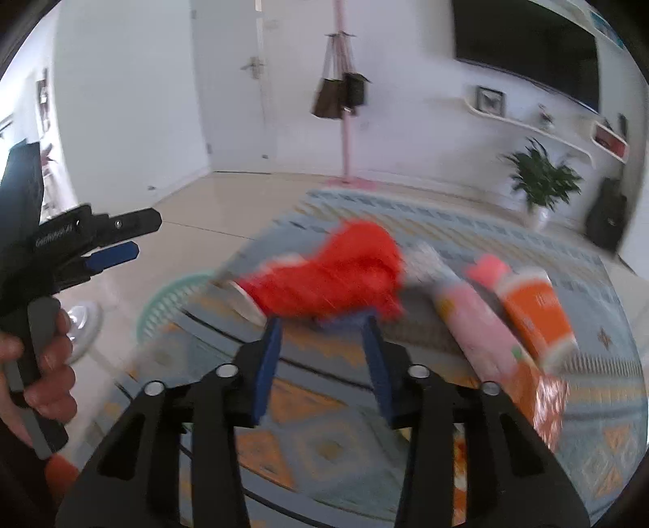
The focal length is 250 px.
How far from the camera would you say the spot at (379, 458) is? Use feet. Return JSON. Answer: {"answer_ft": 0.5}
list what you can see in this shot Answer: A patterned rug with a red mesh bag, a pink tube and an orange and white container on it, plus a green basket, a potted plant, a wall-mounted TV, hanging bags, a door and a second hand-held gripper.
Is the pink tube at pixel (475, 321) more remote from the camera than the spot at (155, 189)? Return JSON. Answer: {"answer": false}
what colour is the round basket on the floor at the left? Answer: light green
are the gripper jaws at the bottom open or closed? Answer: They're open, with a clear gap between the two fingertips.
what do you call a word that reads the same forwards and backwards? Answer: It's called a palindrome.
